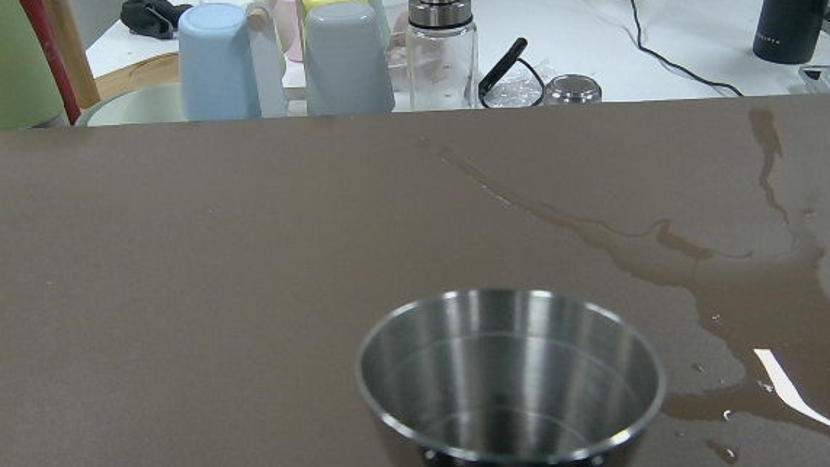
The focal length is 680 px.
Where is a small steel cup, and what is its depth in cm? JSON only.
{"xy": [510, 397], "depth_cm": 21.5}
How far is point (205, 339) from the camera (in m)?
0.317
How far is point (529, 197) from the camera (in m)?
0.410
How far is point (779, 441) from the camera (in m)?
0.263
